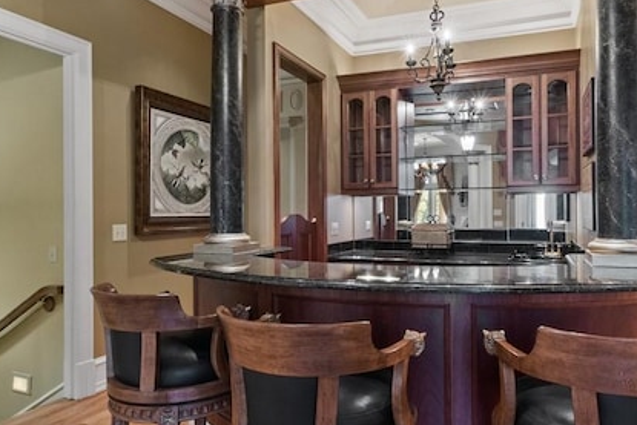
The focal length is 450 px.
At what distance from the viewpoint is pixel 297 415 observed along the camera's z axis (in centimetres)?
120

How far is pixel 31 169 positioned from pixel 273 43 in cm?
200

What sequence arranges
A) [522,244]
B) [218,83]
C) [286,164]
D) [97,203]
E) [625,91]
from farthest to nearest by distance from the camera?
[286,164] > [522,244] > [97,203] > [218,83] > [625,91]

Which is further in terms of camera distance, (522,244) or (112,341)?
(522,244)

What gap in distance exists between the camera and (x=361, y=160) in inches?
187

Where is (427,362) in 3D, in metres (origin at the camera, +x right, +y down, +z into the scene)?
(0.42, 0.57, 1.66)

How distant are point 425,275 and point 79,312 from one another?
2585 mm

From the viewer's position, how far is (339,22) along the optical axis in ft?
14.8

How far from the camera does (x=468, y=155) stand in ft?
14.8

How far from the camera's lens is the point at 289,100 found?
18.4 feet

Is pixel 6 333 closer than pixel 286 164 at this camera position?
Yes

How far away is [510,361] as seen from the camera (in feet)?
3.84

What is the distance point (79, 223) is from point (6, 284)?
1.00 meters

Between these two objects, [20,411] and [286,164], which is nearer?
[20,411]

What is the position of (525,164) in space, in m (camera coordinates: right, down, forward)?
(1.98, -0.45, 4.07)

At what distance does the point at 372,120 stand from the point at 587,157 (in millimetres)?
2146

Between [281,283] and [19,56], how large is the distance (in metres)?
3.07

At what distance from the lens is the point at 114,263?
136 inches

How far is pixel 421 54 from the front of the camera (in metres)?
4.69

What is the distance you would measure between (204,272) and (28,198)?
2287mm

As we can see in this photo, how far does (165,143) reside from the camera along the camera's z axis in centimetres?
380

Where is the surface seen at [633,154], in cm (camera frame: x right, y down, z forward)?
(126, -23, 166)

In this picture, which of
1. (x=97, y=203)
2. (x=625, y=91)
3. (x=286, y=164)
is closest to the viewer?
(x=625, y=91)
